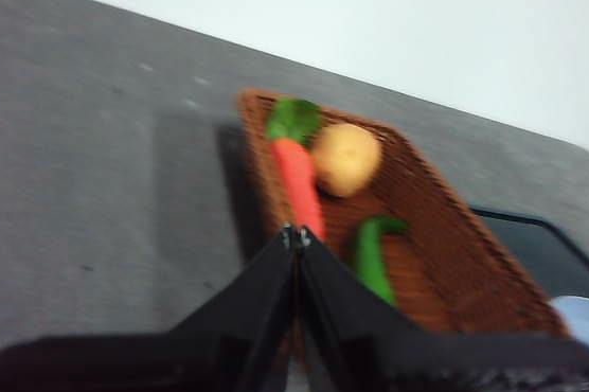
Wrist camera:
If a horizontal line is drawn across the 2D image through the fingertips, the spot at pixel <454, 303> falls below it.
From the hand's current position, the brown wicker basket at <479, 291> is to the right.
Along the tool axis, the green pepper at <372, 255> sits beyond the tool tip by 16.8 centimetres.
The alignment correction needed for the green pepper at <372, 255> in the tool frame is 5.2 centimetres right and 11.5 centimetres down.
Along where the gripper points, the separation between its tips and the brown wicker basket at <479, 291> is 18.3 centimetres.
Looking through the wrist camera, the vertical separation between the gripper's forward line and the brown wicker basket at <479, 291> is 15.6 centimetres down.
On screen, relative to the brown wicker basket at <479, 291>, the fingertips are higher.
